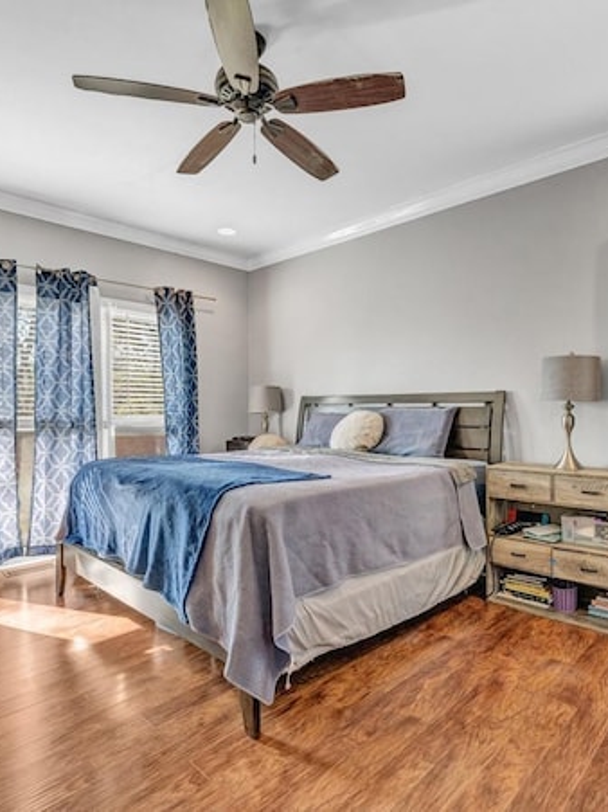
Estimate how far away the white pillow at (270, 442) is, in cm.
482.0
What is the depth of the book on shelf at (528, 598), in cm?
309.5
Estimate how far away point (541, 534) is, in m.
3.092
